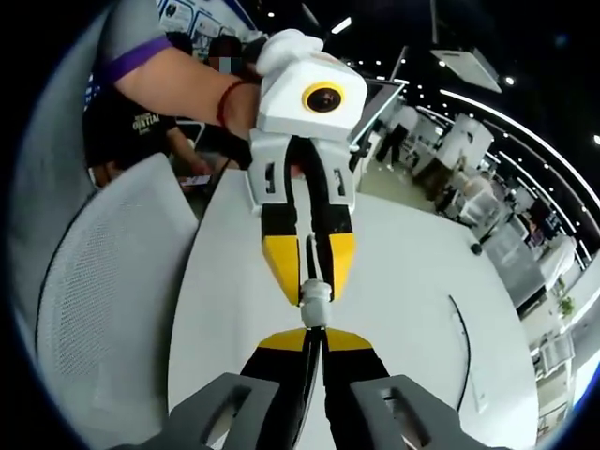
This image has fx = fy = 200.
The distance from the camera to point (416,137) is 383.4 centimeters.
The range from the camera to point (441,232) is 65.9 centimeters.
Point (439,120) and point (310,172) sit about 565.8 centimeters from each other.
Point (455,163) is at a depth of 245.6 centimeters.
